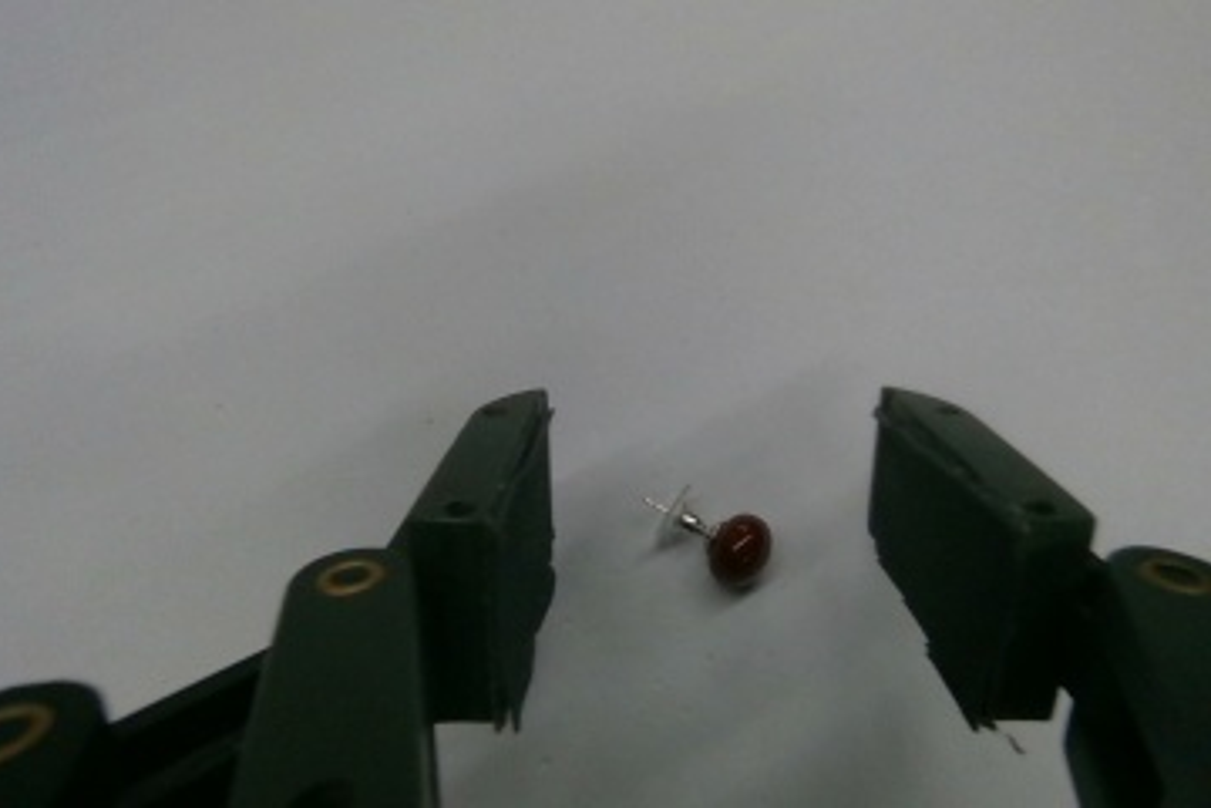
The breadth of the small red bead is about eleven millimetres.
